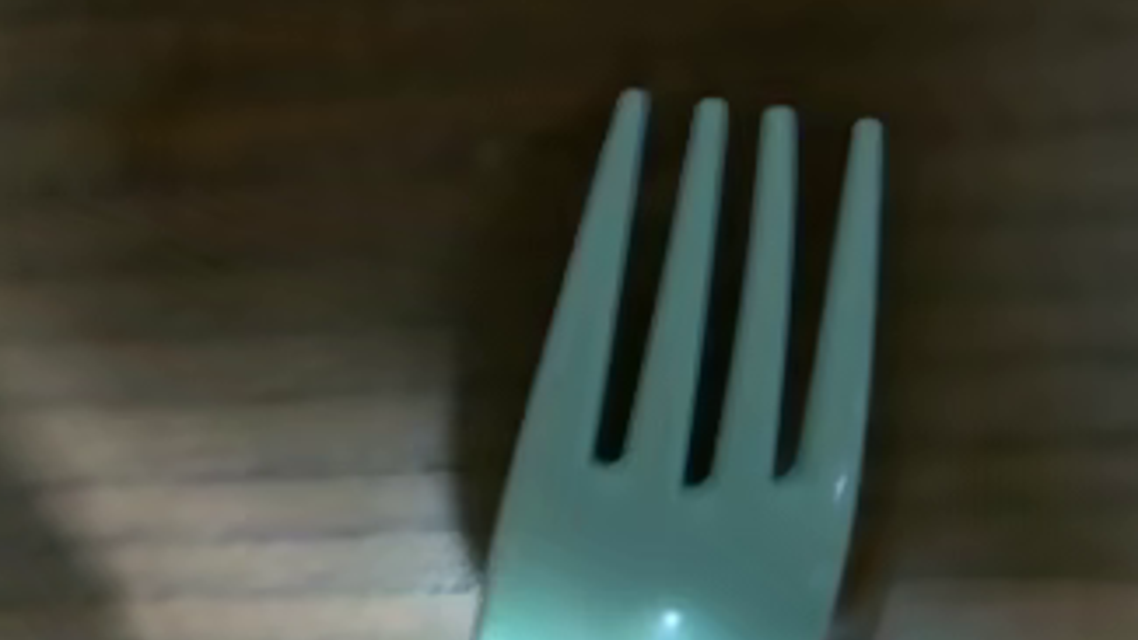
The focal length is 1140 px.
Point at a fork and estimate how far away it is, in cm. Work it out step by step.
Pixel: (667, 575)
Endpoints: (494, 537), (836, 594)
Size in the image = sqrt((836 - 494)^2 + (594 - 537)^2) = 347 px
Physical size ≈ 2.4 cm
Depth = focal length * physical size / size in the image = 1140 * 2.4 / 347 = 7.9 cm
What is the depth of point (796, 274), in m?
0.076
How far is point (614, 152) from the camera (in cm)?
7.3
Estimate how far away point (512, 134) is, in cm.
7.4
